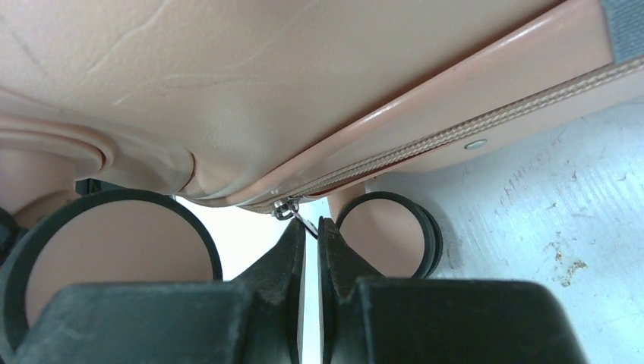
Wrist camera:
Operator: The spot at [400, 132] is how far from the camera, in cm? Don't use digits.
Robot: Eight centimetres.
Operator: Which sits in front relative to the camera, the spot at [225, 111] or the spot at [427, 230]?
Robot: The spot at [225, 111].
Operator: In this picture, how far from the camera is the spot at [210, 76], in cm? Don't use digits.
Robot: Six centimetres.
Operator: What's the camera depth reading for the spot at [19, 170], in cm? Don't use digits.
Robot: Eight centimetres.
